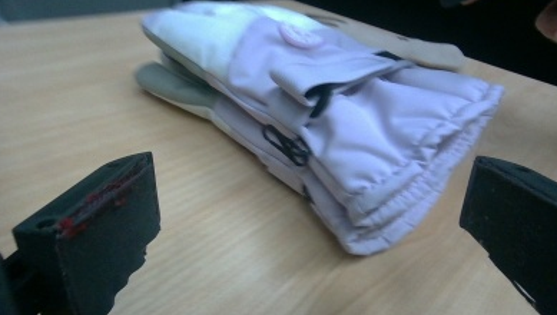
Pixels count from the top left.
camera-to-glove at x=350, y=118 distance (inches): 5.5
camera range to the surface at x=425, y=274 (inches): 5.9
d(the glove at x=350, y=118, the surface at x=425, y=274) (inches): 3.3
